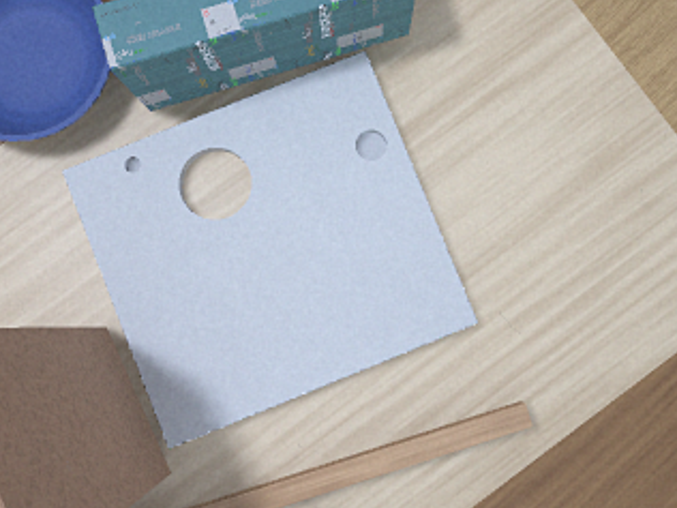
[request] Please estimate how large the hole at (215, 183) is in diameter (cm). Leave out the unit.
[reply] 4
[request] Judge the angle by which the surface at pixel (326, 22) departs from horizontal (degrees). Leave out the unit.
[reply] 90
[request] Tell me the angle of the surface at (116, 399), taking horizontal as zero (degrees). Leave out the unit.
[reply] 90
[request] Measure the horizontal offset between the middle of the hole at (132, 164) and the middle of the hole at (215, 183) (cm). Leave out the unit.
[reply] 5
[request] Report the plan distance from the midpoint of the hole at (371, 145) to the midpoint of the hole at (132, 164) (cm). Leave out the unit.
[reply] 13
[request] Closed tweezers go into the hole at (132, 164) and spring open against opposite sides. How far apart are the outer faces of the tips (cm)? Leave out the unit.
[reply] 1
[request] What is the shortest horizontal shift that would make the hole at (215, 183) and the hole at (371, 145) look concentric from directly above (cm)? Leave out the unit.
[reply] 9
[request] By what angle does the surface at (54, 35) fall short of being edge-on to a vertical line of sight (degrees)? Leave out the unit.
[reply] 90
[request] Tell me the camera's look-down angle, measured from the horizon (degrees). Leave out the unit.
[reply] 84
